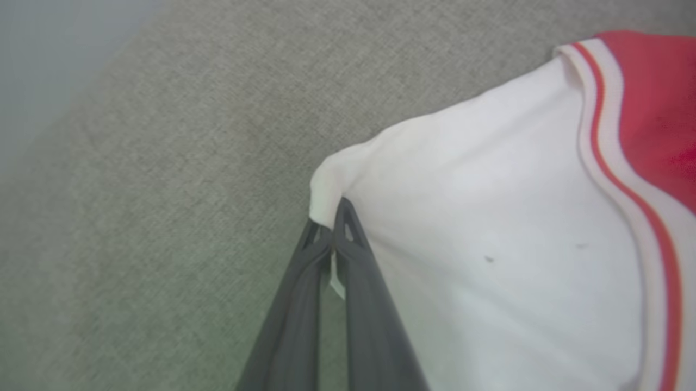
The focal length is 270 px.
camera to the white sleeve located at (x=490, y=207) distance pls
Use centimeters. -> I'd estimate 10.4 centimeters.
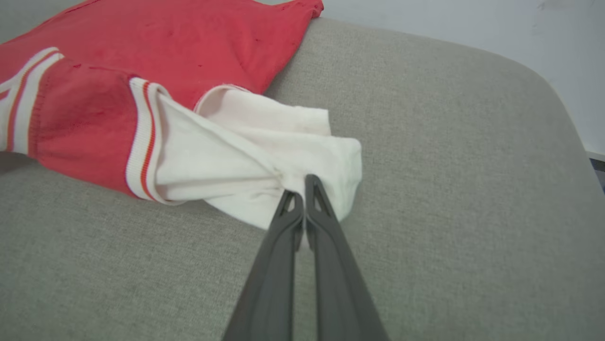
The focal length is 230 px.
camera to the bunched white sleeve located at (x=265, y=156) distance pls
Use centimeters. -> I'd estimate 13.4 centimeters.
